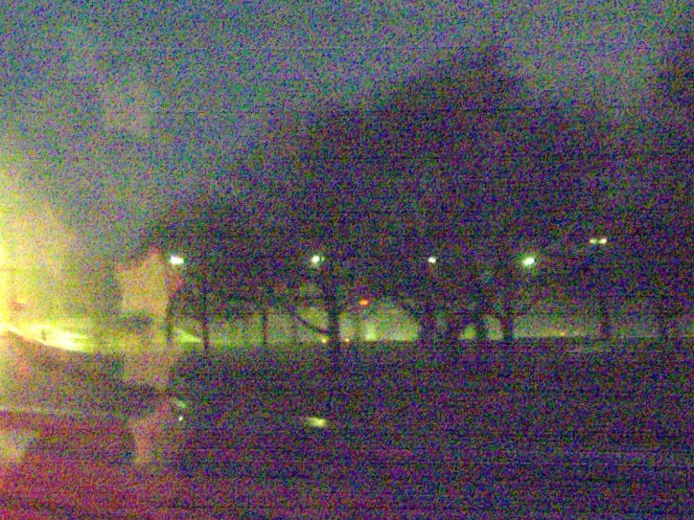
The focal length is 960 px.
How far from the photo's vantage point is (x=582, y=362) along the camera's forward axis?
212 ft

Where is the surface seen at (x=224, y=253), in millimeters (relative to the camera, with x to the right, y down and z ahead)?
(-5669, -314, 43909)

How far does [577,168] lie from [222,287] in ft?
50.4

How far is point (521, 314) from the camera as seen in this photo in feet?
205

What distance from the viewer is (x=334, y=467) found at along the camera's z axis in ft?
35.0

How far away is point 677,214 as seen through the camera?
61.7 feet

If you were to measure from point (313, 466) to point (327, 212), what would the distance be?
20994 mm

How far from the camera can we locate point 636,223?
2035 cm

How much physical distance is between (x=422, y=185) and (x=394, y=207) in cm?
185

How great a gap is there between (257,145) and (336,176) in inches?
542

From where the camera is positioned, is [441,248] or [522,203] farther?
[441,248]

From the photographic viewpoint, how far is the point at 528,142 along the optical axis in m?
30.8

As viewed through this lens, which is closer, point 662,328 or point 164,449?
point 164,449

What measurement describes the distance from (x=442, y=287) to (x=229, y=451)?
22.8 m

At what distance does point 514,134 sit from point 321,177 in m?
6.78

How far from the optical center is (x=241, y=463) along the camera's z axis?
10745 mm

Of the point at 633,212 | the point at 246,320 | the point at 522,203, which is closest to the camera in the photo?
the point at 633,212

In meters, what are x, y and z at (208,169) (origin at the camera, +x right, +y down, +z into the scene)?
(-6.63, -4.20, 45.24)

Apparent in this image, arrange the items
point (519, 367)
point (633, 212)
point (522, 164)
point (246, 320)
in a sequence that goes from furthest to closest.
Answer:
point (519, 367) → point (246, 320) → point (522, 164) → point (633, 212)

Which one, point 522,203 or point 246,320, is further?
point 246,320

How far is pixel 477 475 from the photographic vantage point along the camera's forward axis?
33.6 ft

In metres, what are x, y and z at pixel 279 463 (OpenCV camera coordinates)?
(-0.79, 2.30, 10.99)

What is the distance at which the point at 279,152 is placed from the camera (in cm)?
4309
